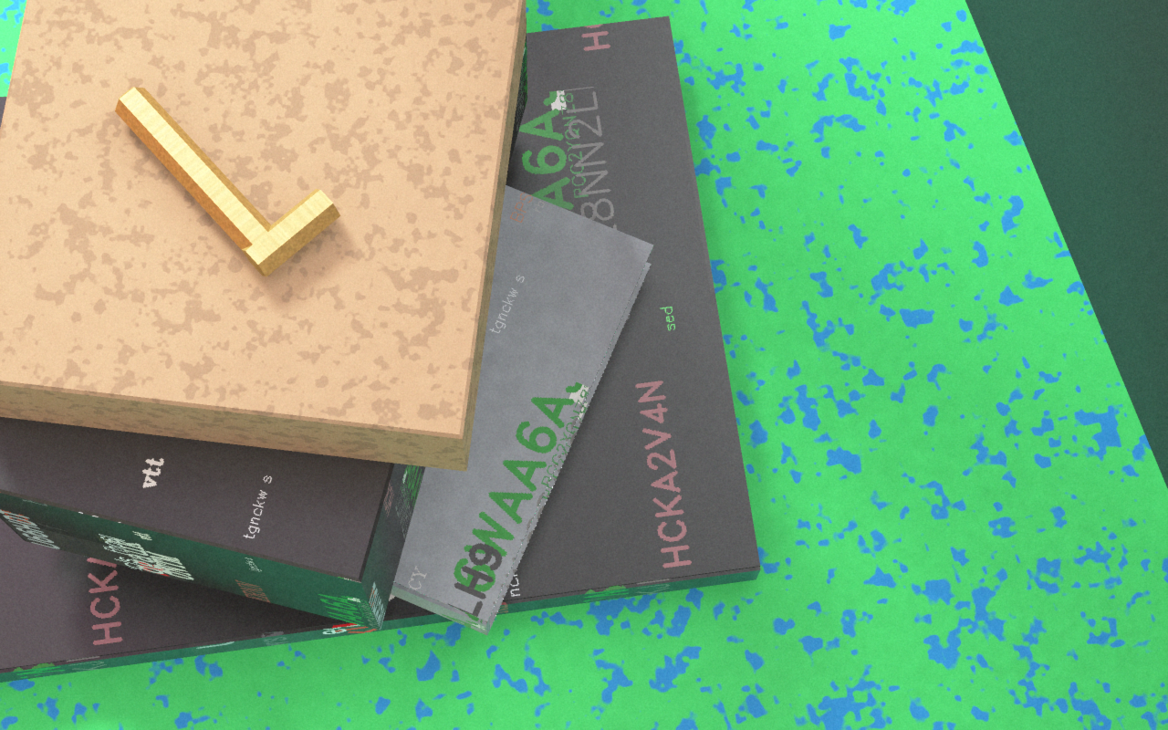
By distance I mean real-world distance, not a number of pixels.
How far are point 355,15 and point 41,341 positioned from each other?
4.27 inches

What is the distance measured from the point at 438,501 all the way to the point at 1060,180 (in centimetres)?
20.7

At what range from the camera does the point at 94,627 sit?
608 millimetres

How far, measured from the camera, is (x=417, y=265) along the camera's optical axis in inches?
20.31

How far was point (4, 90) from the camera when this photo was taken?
0.669 metres

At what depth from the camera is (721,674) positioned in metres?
0.622

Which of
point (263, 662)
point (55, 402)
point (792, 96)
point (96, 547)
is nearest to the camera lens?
point (55, 402)

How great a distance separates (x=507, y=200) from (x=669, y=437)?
0.081 meters

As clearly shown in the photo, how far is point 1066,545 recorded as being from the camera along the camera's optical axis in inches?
25.00

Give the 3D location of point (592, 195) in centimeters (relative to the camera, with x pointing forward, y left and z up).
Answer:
(64.7, -0.3, 5.0)

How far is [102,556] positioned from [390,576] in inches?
3.03

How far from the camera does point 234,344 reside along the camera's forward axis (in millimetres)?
510

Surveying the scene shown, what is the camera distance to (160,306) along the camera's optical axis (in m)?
0.512

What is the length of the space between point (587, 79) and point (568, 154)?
0.025 meters

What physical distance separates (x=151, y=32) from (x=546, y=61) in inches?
6.21

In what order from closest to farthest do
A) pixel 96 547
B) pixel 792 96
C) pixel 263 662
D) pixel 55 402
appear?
1. pixel 55 402
2. pixel 96 547
3. pixel 263 662
4. pixel 792 96

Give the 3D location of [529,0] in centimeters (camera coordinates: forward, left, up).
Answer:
(68.1, 1.7, 11.2)

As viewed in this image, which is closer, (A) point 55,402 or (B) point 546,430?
(A) point 55,402

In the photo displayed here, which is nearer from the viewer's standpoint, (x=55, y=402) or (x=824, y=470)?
(x=55, y=402)

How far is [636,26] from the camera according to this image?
0.663 metres

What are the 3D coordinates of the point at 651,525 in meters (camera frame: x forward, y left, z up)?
(0.619, -0.019, -0.045)

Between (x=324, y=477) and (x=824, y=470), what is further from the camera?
(x=824, y=470)

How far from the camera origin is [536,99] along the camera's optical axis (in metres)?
0.655
